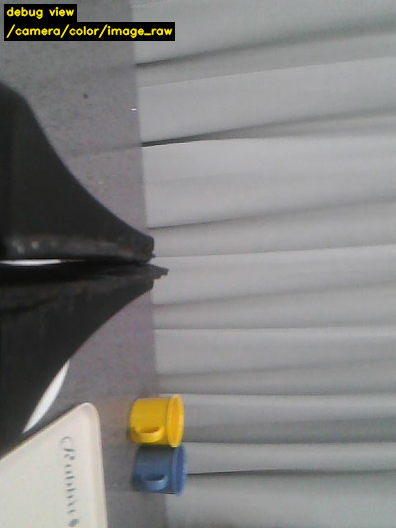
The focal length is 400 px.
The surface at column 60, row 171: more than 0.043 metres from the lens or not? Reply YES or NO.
YES

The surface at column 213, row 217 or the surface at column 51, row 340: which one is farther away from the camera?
Probably the surface at column 213, row 217.

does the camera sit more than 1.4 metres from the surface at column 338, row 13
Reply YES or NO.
NO

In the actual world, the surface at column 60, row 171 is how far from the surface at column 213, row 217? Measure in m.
About 0.674 metres, straight-line.

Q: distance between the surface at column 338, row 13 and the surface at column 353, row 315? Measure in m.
About 0.516 metres.

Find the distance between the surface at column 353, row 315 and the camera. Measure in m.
About 0.717 metres from the camera.

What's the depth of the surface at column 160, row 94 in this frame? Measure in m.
It's about 0.748 metres away.

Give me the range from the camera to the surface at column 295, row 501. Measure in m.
It's 0.730 metres away.

